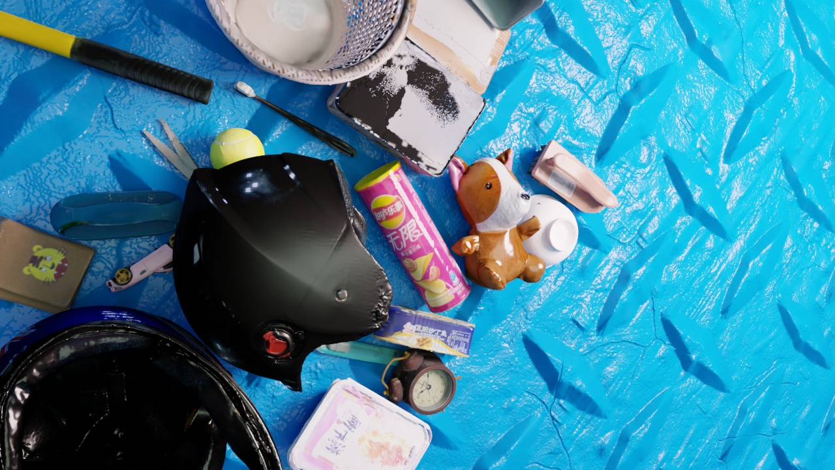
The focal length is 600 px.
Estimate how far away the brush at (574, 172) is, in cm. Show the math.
Edge pixels: (543, 146), (616, 206)
True span parallel to the image plane ≈ 14.7 cm
Span in the image = √((616 − 543)² + (206 − 146)²) = 94 px
Depth = focal length × true span ÷ span in the image = 600 × 14.7 ÷ 94 = 93.8 cm
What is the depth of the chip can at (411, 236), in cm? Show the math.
Edge pixels: (374, 169), (457, 304)
True span parallel to the image plane ≈ 21.9 cm
Span in the image = √((457 − 374)² + (304 − 169)²) = 158 px
Depth = focal length × true span ÷ span in the image = 600 × 21.9 ÷ 158 = 83.2 cm
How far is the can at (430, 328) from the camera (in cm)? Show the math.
Edge pixels: (374, 332), (469, 351)
True span parallel to the image plane ≈ 13.6 cm
Span in the image = √((469 − 374)² + (351 − 332)²) = 97 px
Depth = focal length × true span ÷ span in the image = 600 × 13.6 ÷ 97 = 84.1 cm
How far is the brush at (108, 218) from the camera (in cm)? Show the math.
Edge pixels: (50, 218), (180, 212)
True span parallel to the image plane ≈ 15.1 cm
Span in the image = √((180 − 50)² + (218 − 212)²) = 130 px
Depth = focal length × true span ÷ span in the image = 600 × 15.1 ÷ 130 = 69.7 cm
